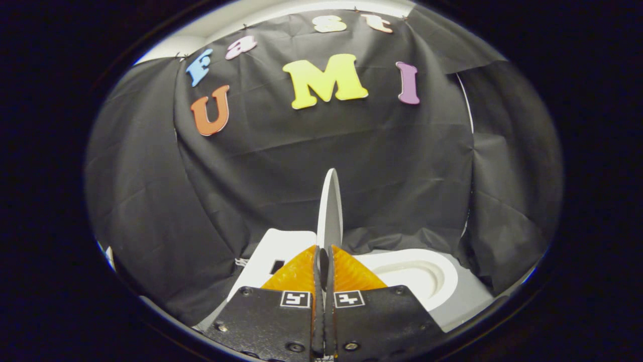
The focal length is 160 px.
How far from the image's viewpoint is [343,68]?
62.8cm

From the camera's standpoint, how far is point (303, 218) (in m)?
1.062

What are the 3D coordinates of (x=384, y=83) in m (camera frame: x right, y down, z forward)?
(0.310, -0.611, 0.662)

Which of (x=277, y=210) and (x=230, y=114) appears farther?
(x=277, y=210)

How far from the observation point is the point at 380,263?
1.599 ft

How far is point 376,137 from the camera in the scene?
815 millimetres

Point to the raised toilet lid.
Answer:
(330, 211)

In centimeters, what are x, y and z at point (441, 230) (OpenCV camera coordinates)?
(84.6, 39.2, 91.6)

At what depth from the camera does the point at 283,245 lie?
0.457m

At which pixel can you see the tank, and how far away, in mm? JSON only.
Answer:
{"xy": [274, 249], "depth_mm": 441}

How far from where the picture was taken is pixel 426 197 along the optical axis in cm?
93.6

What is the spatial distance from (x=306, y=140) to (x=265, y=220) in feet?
2.320

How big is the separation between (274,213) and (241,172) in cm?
39.3

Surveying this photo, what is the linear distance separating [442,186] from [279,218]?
1142 mm

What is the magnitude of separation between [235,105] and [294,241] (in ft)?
2.918

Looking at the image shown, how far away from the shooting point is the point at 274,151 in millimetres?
869

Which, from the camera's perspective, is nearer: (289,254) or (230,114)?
(289,254)

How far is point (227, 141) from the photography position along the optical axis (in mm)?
839

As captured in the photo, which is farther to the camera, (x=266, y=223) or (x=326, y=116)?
(x=266, y=223)
